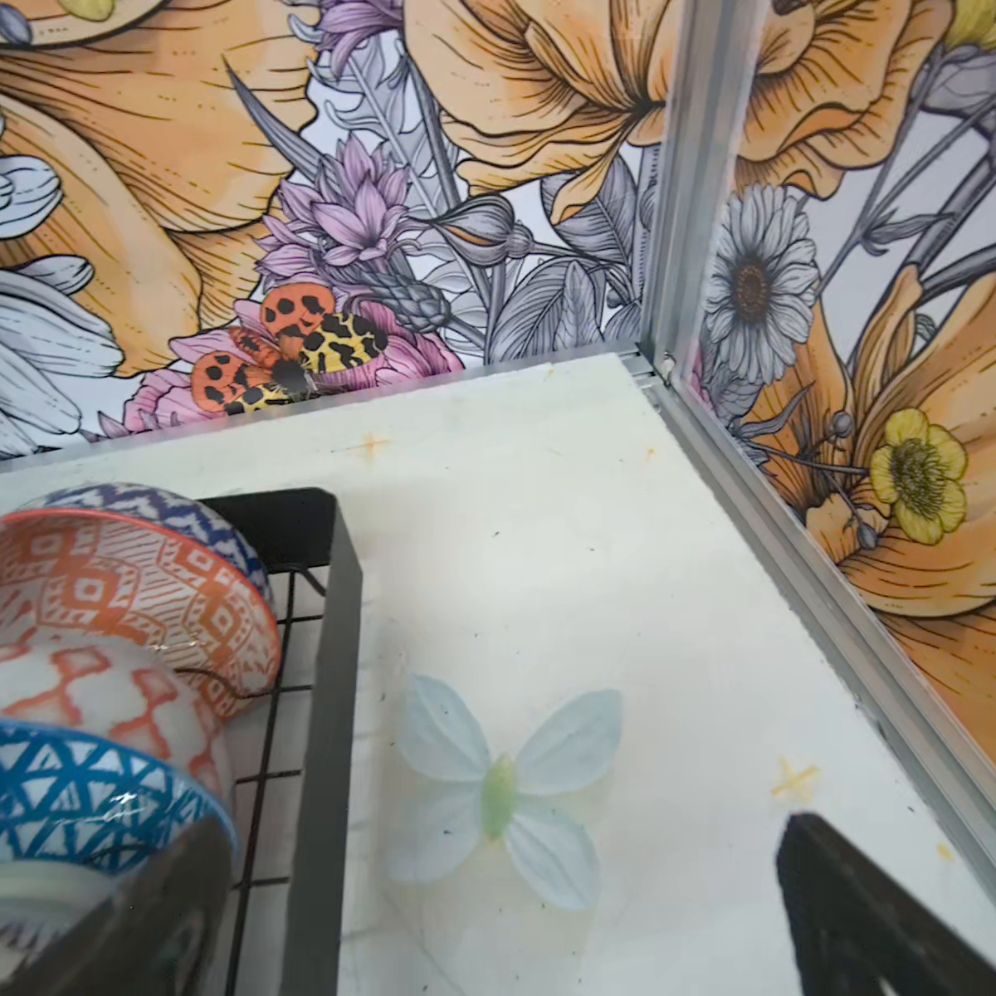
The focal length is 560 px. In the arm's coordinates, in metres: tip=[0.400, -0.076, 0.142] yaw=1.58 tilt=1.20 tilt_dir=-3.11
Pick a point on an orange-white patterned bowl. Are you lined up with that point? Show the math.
Orange-white patterned bowl: at (43, 575)
Going straight down, the gripper lands at: (528, 963)
Offset right in the image ~ -0.196 m
Offset up in the image ~ 0.120 m
Image right, in the arm's axes = (cos(yaw), sin(yaw)) = (cos(1.58), sin(1.58)) = (-0.009, 1.000)
Image up, in the arm's axes = (-sin(yaw), cos(yaw)) = (-1.000, -0.009)
Move = offset right * image right + offset up * image up = -0.196 * (-0.009, 1.000) + 0.120 * (-1.000, -0.009) = (-0.118, -0.197) m
New position = tip + move = (0.400, -0.076) + (-0.118, -0.197) = (0.282, -0.273) m
Length of the move = sqrt((-0.118)**2 + (-0.197)**2) = 0.230 m
Lined up (within 0.02 m)? 0.230 >= 0.02, so no
